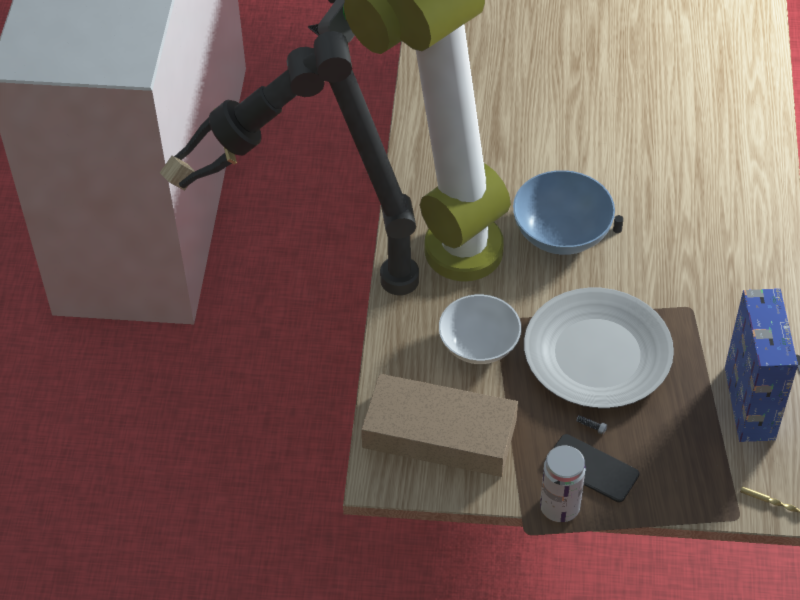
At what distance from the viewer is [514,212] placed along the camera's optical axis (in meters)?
3.010

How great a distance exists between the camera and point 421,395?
2.782 m

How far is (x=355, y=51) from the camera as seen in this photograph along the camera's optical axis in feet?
13.941

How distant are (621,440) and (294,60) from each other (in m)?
0.819

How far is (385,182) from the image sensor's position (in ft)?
9.055

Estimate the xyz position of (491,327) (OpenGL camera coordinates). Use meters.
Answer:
(0.157, -0.047, -2.927)

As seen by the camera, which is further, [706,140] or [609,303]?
[706,140]

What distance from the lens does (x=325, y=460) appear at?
3.510 meters

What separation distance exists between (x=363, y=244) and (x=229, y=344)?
40.1 centimetres

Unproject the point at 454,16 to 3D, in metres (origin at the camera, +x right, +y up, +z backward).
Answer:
(0.084, 0.436, -2.615)

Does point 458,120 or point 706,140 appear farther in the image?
point 706,140

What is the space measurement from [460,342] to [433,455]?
0.806ft

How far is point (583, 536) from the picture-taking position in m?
3.393

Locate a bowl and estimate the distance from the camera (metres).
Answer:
(479, 328), 2.928 metres

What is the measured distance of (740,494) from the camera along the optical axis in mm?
2724

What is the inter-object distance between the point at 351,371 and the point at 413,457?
89.4cm

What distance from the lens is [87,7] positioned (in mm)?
3292
